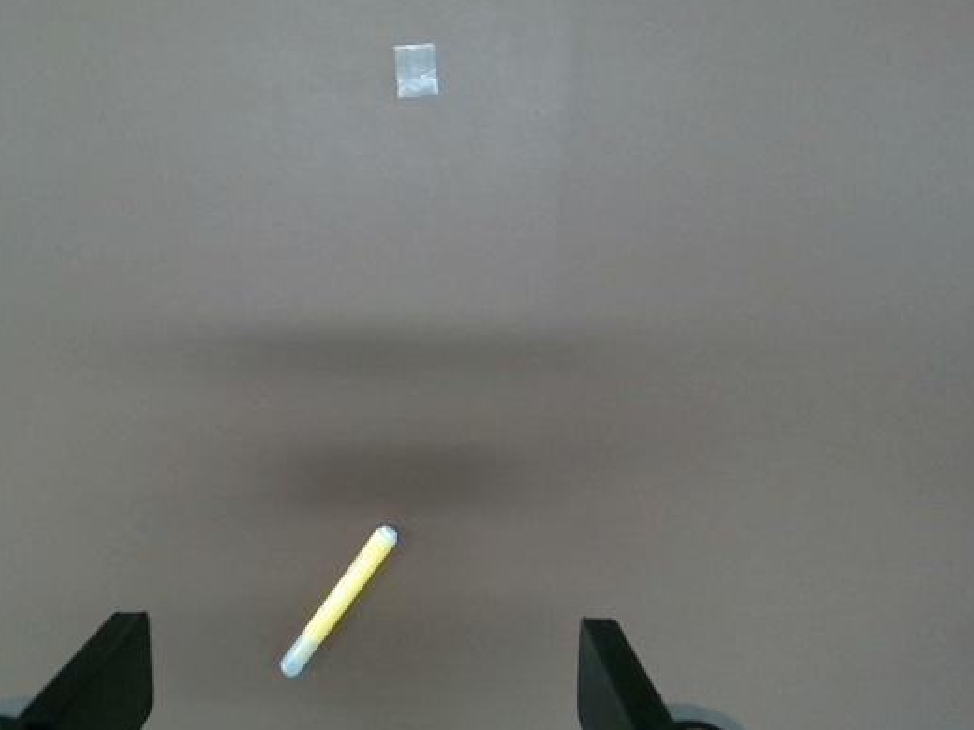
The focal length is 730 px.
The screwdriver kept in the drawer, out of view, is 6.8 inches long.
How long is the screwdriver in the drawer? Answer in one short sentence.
The screwdriver is 6.8 inches long.
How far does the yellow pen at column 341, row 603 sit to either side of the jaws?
Left by 3.9 centimeters
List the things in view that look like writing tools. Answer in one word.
Pen
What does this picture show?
A yellow pen-like stick with pale ends lies on a plain grey-brown surface near two black gripper fingers, with a small shiny silvery square farther away.
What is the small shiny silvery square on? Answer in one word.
Surface
